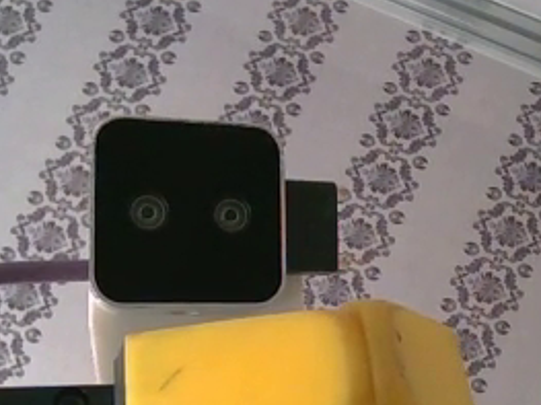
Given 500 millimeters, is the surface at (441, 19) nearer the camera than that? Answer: no
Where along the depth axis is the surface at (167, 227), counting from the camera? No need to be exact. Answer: about 185 millimeters
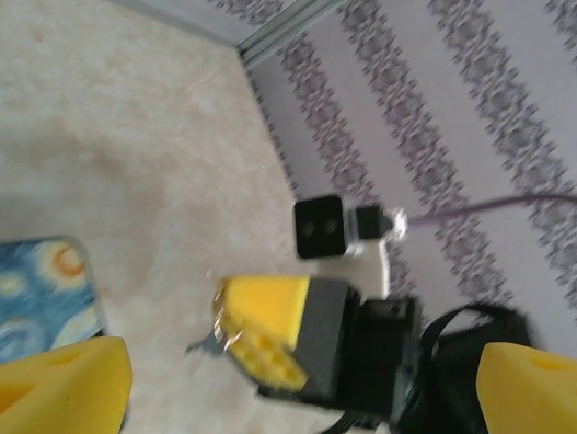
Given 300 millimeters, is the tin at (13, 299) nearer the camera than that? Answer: yes
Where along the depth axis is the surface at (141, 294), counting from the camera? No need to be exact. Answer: about 405 millimeters
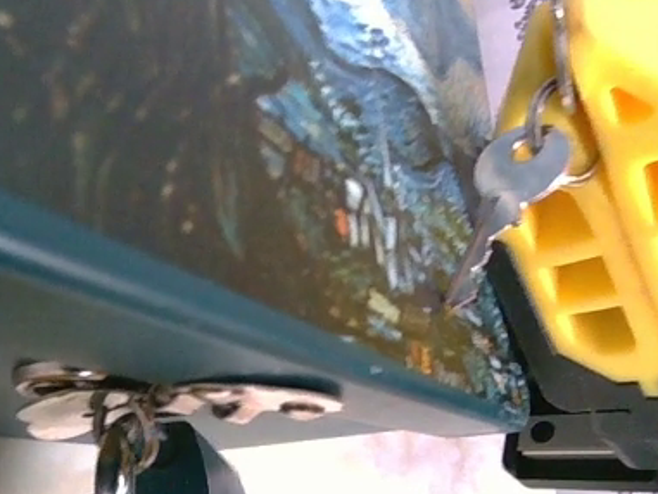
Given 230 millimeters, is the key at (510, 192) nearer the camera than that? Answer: yes
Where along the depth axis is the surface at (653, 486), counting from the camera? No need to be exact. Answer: about 146 millimeters
